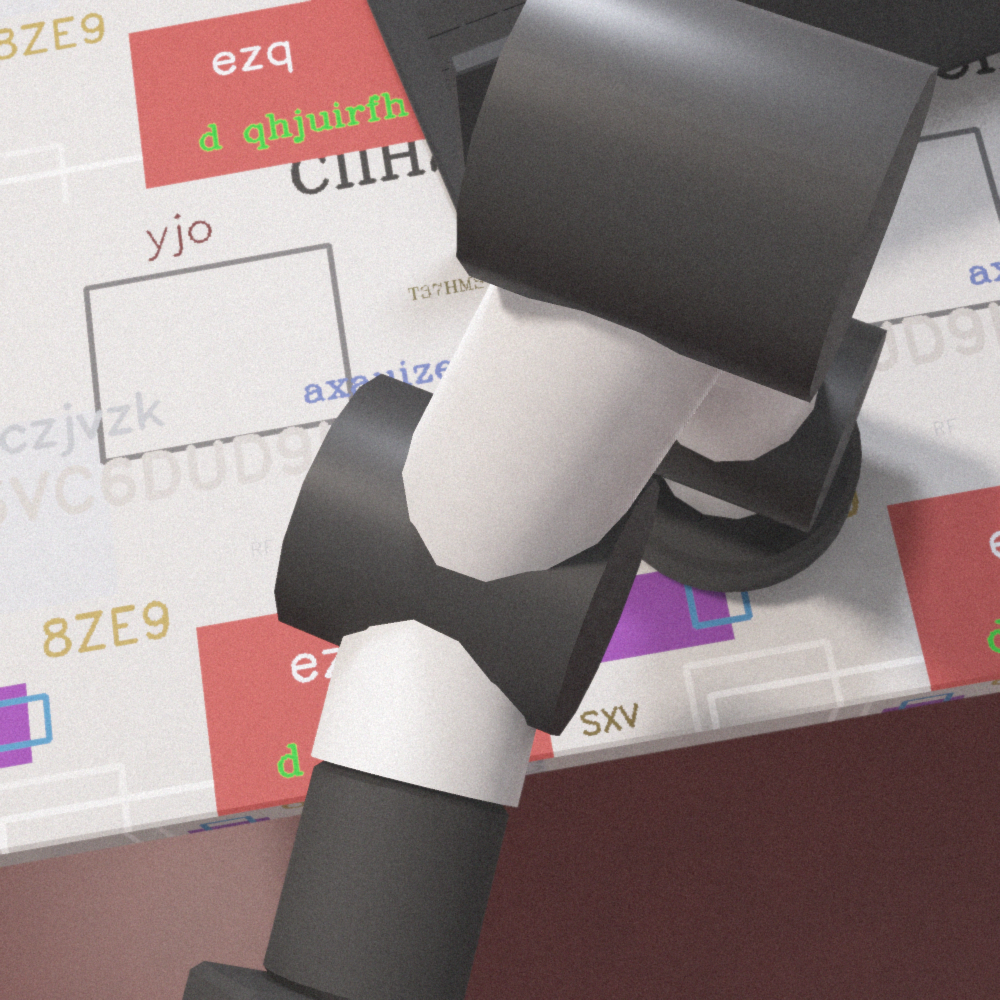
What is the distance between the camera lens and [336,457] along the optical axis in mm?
554

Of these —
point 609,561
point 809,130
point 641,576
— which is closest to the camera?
point 809,130

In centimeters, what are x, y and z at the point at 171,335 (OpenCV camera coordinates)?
(-14.9, -7.5, 87.9)

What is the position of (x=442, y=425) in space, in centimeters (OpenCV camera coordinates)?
(-1.6, -2.0, 52.5)

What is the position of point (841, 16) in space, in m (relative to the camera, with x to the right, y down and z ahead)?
(0.138, -0.195, 0.779)

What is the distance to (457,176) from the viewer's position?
34.72 inches

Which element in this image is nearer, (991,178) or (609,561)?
(609,561)

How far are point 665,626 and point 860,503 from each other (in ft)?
0.33

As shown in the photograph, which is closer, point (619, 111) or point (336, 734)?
point (619, 111)

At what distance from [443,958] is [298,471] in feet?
1.13

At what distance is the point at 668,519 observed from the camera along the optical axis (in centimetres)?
79.7

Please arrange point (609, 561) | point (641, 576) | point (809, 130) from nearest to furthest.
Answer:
1. point (809, 130)
2. point (609, 561)
3. point (641, 576)

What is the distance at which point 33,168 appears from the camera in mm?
912

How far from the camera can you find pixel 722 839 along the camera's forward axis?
59.95 inches

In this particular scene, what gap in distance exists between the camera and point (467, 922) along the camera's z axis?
555 mm

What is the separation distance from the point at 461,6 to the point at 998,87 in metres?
0.25

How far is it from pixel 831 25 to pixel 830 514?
199 millimetres

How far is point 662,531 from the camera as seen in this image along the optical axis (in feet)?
2.61

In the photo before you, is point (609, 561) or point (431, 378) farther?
point (431, 378)

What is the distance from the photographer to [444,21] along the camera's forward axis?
908 millimetres

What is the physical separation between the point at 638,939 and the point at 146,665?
77.1 centimetres

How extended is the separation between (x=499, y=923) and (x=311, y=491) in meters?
1.02

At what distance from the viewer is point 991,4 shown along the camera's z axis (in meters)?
0.83
